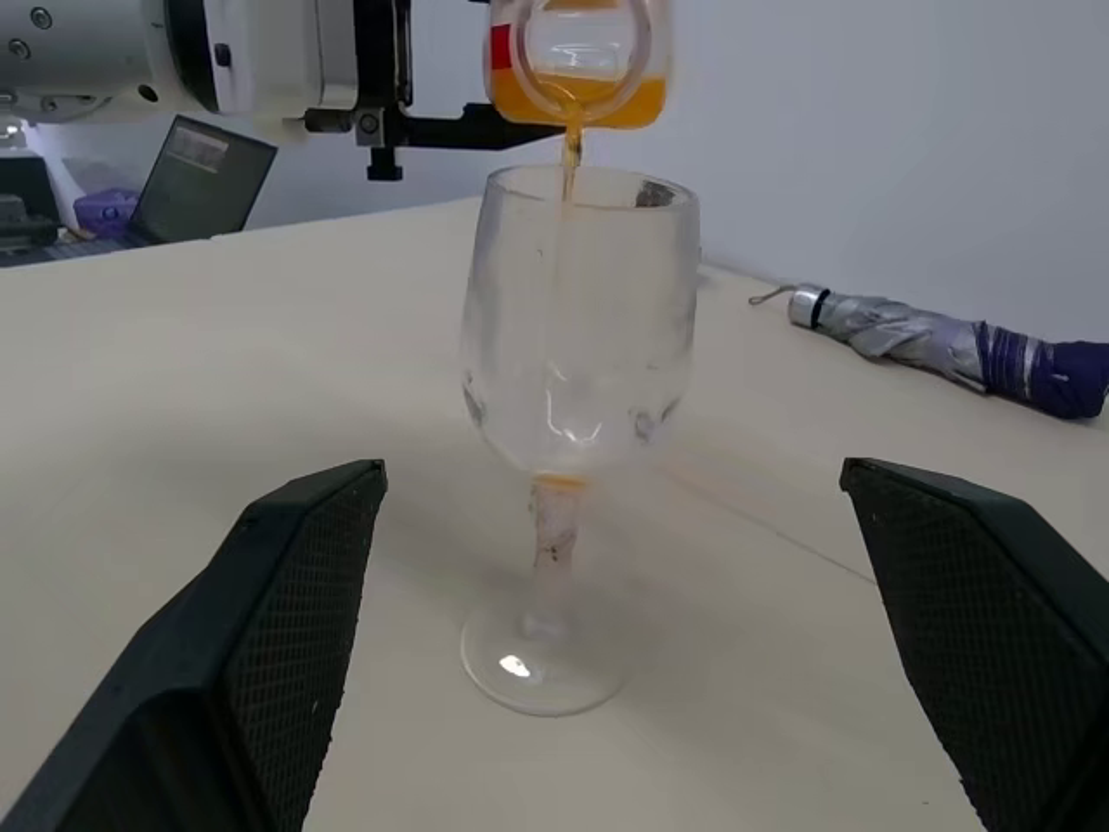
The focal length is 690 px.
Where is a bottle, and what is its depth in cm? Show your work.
Location: (567, 61)
Edges: (487, 65), (669, 65)
Size in the image = 669 - 487 = 182 px
Real size ≈ 5.3 cm
Distance = focal length × real size / size in the image = 690 × 5.3 / 182 = 20.1 cm
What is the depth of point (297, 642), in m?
0.069
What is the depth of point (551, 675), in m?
0.258
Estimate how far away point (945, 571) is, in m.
0.078
